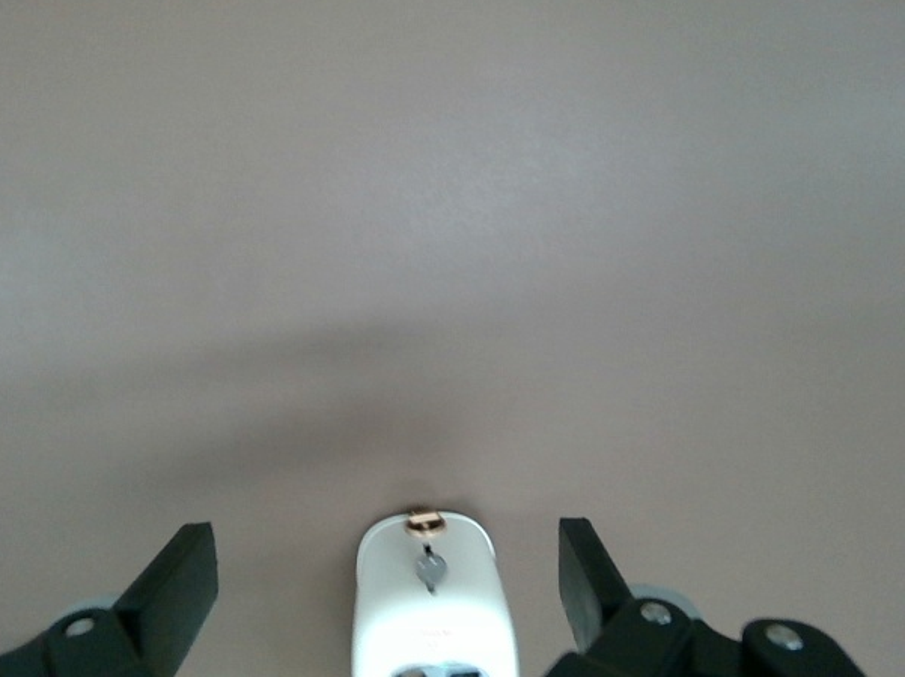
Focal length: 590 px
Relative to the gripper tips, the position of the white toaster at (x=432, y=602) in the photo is lower.
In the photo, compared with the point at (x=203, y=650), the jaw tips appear higher.
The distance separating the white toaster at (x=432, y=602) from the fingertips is 12.8 in.
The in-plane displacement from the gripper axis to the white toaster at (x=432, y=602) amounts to 0.7 in to the right and 7.5 in down.
